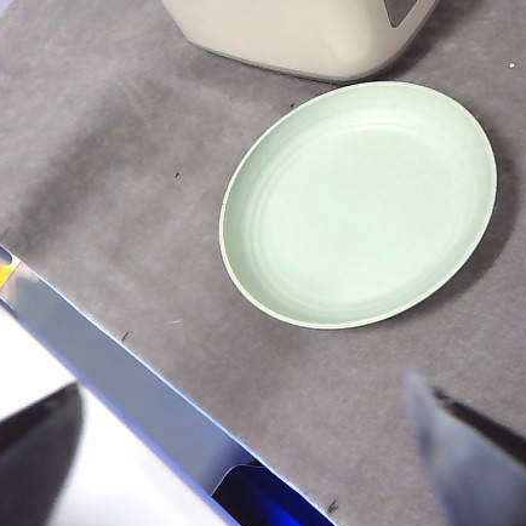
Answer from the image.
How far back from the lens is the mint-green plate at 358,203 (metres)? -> About 0.410 metres from the camera.
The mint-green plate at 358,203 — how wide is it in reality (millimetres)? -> Just about 195 millimetres.
